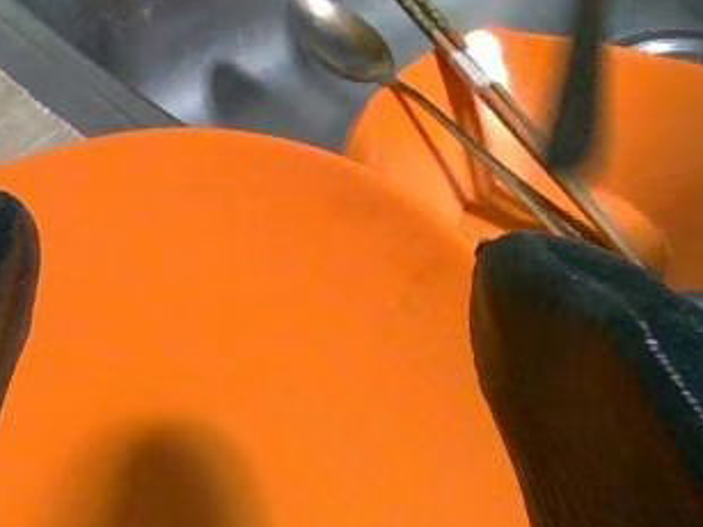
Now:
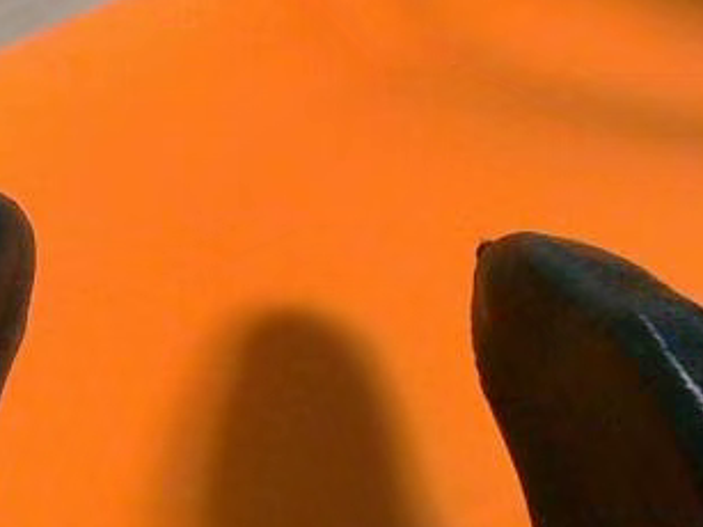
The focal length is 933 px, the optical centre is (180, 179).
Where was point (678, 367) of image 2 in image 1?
on the gripper
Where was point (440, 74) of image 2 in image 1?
out of view
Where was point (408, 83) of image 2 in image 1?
out of view
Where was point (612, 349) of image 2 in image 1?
on the gripper
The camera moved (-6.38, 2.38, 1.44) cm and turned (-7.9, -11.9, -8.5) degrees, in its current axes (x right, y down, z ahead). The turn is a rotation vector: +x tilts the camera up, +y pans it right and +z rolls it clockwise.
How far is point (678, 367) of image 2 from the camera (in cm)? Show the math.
In image 1: it moves with the camera, so can't triangulate
Depth ≈ 6.9 cm
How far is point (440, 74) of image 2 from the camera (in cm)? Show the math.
In image 1: out of view, so can't triangulate
Depth ≈ 17.3 cm
